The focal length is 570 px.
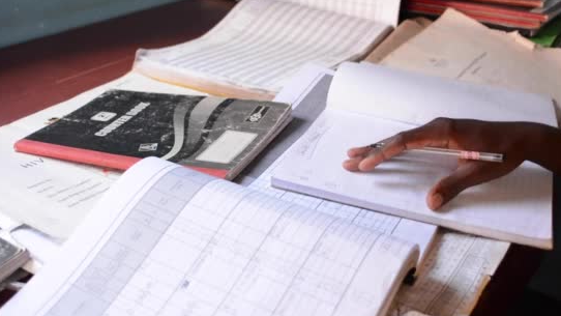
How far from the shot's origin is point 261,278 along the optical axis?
481 millimetres

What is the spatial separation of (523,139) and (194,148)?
389 millimetres

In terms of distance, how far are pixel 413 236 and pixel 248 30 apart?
69 centimetres

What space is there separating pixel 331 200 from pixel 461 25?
0.65 meters

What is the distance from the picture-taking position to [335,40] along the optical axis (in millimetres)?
1094

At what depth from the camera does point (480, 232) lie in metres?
0.57

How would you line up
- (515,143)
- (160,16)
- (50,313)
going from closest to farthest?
(50,313)
(515,143)
(160,16)

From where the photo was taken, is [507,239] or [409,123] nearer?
[507,239]

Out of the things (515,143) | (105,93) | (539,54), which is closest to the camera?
(515,143)

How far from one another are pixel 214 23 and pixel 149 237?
0.80 m

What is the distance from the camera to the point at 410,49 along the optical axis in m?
1.02

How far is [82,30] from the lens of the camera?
1164 millimetres

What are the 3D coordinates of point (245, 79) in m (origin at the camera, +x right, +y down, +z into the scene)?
(-0.06, -0.13, 0.91)

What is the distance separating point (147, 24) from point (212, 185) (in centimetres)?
77

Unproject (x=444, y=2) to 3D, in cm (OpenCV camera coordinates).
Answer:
(34, -32, 118)

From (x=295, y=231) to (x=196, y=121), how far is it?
306 mm

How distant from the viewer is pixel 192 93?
899mm

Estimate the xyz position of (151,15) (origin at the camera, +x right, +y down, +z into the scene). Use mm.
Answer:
(-292, -324, 1287)

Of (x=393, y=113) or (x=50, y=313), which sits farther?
(x=393, y=113)

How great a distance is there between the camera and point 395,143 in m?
0.65

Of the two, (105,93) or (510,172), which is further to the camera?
(105,93)

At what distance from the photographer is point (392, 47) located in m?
1.06

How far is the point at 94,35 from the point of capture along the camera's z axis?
1140 millimetres
